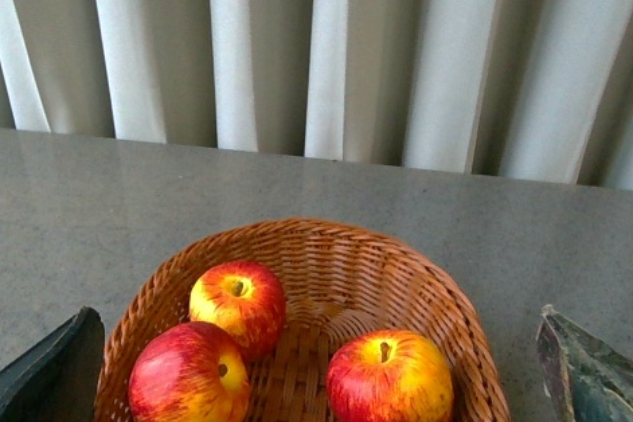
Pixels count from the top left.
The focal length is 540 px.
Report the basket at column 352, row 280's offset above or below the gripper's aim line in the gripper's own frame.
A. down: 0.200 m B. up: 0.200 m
A
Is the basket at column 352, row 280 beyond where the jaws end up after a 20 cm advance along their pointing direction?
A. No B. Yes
B
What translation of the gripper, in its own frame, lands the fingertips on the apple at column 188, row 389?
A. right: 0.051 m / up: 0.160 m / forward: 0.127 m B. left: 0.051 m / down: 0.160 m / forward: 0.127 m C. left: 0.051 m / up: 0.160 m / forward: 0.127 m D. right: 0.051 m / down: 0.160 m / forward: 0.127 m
B
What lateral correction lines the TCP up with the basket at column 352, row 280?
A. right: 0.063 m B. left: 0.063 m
A
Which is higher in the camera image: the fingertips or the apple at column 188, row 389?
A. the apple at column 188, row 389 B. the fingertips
B
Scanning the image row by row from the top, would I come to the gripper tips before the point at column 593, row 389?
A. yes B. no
A
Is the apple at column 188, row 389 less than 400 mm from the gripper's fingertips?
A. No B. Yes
B
